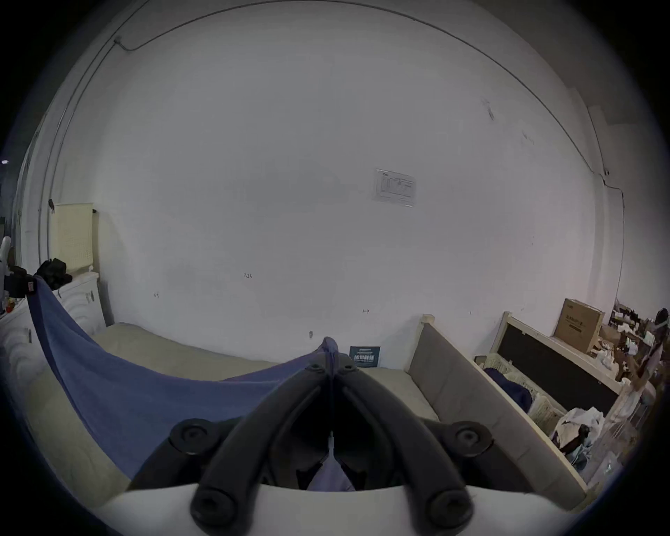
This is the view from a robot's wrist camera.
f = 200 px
Please compute the straight-line distance between the spot at (252, 293) and the spot at (477, 178). Report lengths in centimeters. Return JSON.
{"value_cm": 143.2}
Depth to the spot at (421, 226), please. Report lengths in centimeters. Return JSON.
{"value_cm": 94.7}
Find the distance between the spot at (477, 178) and the camera. Report lengths in centimeters. Return JSON.
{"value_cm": 92.2}
From the camera's viewpoint, is the spot at (362, 132) closer in than the spot at (397, 360)? Return JSON.
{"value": true}
Farther one, the spot at (252, 293) or the spot at (469, 391)? Return JSON.
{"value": "spot at (252, 293)"}
